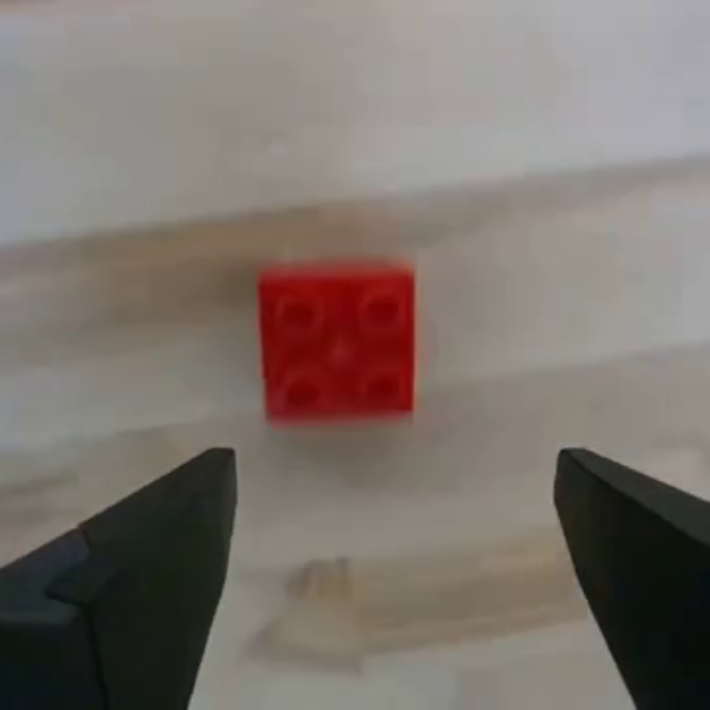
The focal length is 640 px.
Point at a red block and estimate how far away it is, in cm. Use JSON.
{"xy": [336, 344], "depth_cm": 13.7}
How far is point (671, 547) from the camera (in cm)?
7.4
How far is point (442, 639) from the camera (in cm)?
18.3
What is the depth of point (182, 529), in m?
0.080
